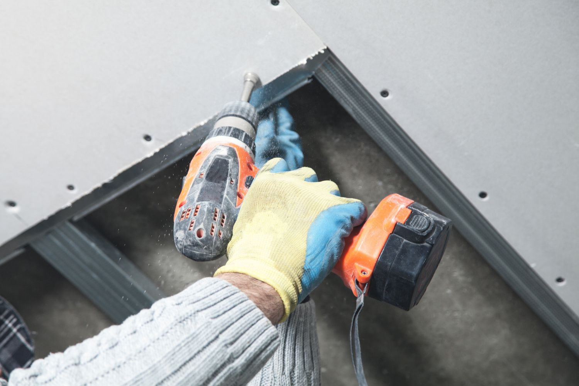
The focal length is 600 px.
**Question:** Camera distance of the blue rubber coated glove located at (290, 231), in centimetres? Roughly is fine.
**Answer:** Roughly 51 centimetres from the viewpoint.

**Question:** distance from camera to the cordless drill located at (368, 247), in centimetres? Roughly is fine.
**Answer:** Looks like 53 centimetres.

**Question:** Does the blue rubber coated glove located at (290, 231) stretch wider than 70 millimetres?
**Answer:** Yes

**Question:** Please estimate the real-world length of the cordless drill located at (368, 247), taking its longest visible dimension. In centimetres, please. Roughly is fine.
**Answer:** Around 24 centimetres, longest side.

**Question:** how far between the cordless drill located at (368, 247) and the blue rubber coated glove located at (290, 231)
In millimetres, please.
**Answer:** 71 millimetres or so.

